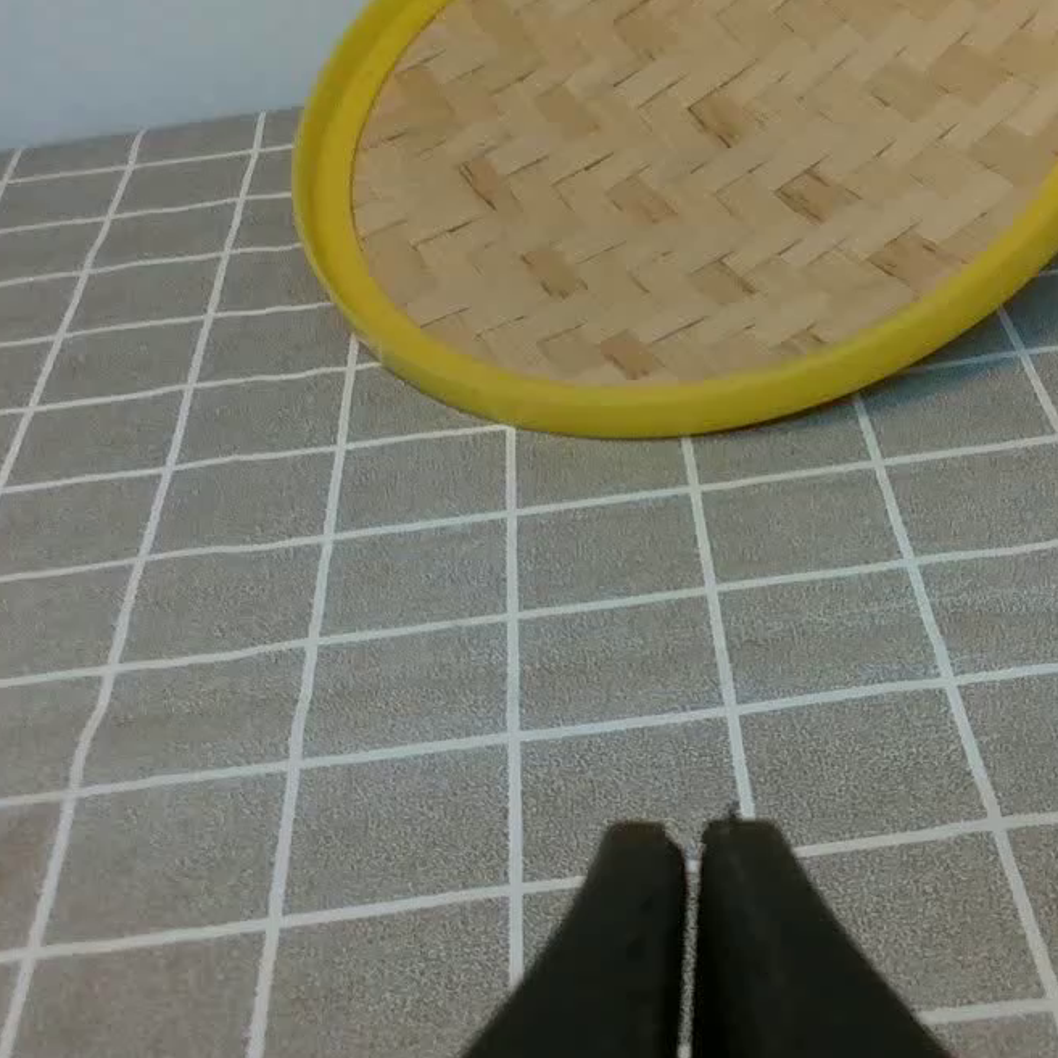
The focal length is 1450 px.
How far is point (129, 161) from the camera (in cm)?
55.0
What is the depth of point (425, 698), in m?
0.33
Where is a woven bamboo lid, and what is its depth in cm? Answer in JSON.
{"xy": [698, 163], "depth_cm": 46.4}
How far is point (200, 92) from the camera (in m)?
0.58
